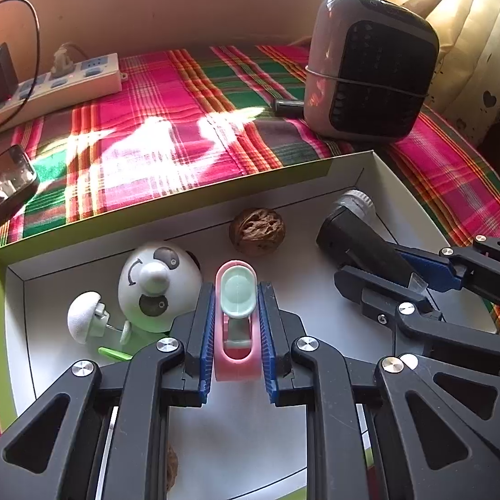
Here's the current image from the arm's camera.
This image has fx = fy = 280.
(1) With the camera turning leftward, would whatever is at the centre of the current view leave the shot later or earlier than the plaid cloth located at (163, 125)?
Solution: Earlier.
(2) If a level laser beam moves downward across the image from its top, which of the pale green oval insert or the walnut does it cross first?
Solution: The walnut.
